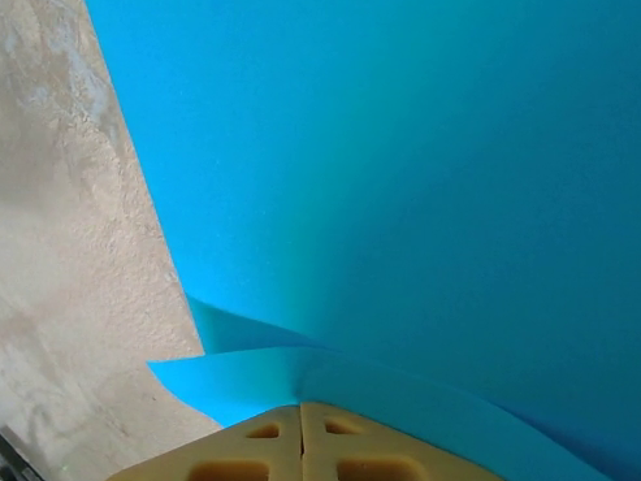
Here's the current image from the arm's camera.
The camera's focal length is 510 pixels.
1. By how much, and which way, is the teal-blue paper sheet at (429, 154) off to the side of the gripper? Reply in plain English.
For the fingers to line up with the teal-blue paper sheet at (429, 154), the hand should shift 13 mm right.
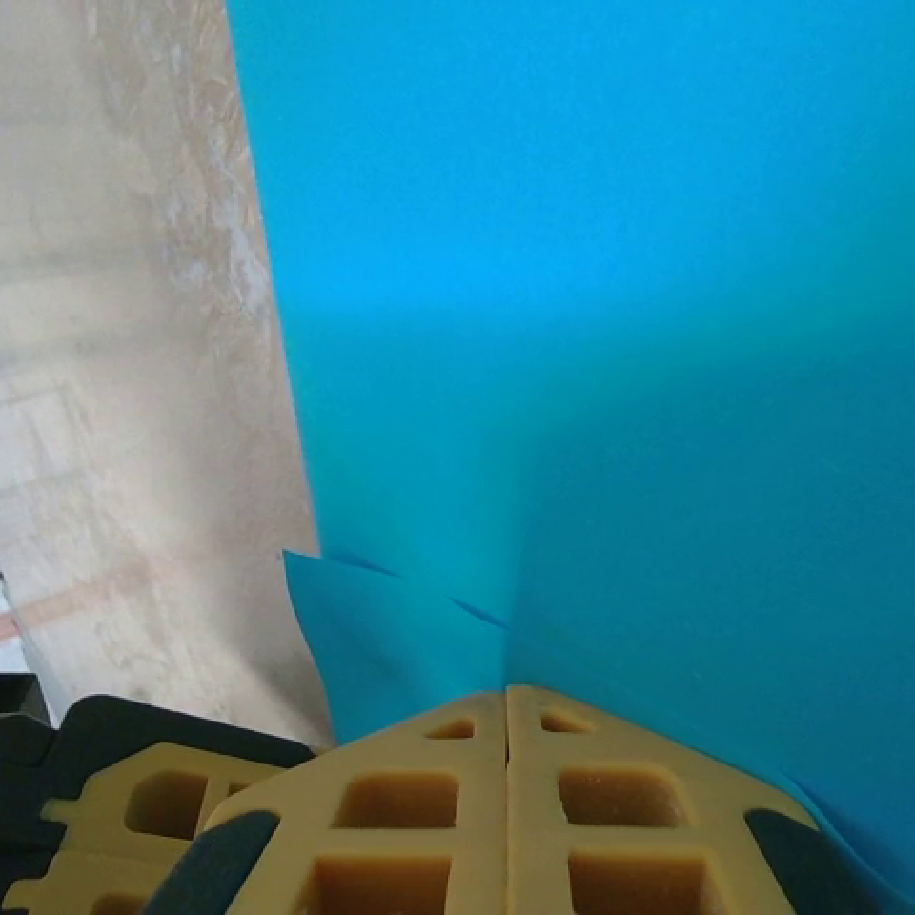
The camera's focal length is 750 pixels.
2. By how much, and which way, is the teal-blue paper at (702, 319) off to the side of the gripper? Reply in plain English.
For the fingers to line up with the teal-blue paper at (702, 319), the hand should shift 14 mm right.
